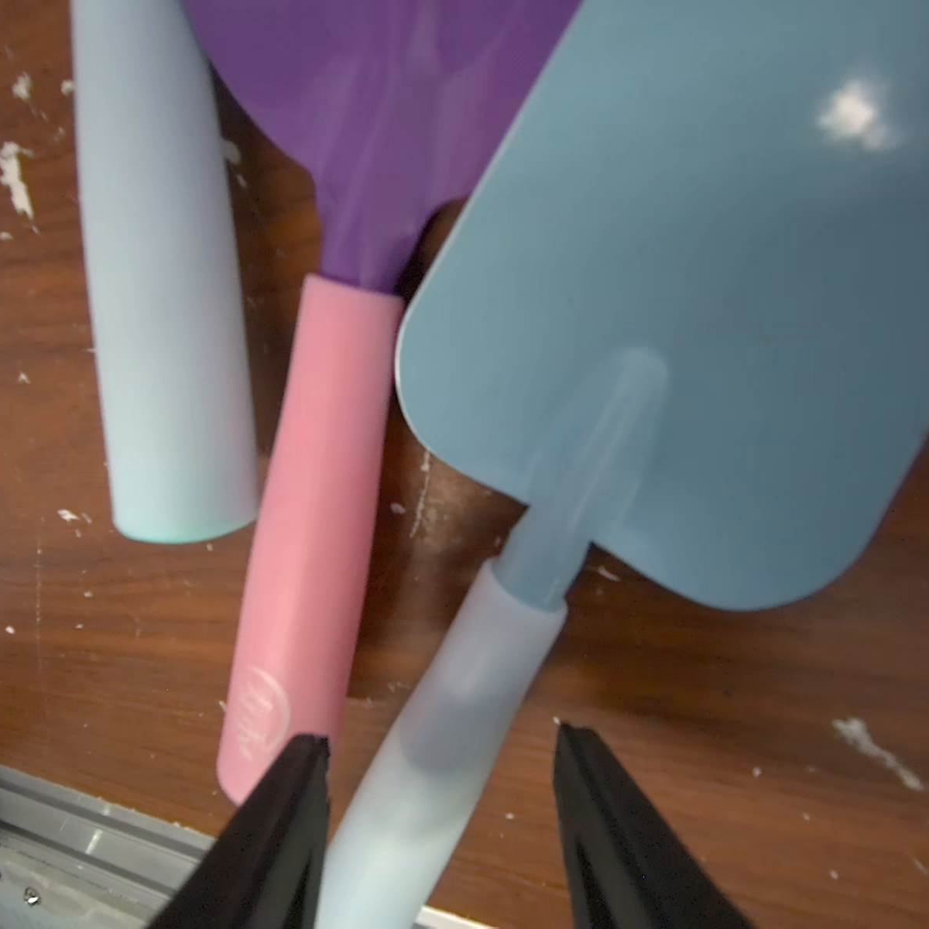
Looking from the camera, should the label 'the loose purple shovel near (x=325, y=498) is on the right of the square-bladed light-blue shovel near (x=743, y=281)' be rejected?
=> yes
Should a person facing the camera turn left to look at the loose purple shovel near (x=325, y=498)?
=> no
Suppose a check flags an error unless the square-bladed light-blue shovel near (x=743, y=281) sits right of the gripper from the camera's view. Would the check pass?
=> yes
